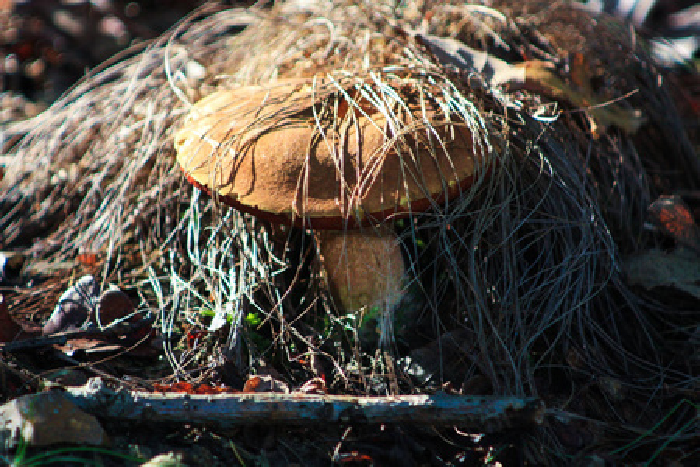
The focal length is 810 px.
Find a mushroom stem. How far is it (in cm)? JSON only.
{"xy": [363, 266], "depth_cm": 32.5}
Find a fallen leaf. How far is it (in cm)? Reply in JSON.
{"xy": [73, 307], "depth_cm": 33.4}
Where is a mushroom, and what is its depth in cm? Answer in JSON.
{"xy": [332, 170], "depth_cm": 29.3}
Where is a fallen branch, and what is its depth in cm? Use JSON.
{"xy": [310, 407], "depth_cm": 27.0}
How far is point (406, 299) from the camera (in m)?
0.33
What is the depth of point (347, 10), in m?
0.44
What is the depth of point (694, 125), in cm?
44.8
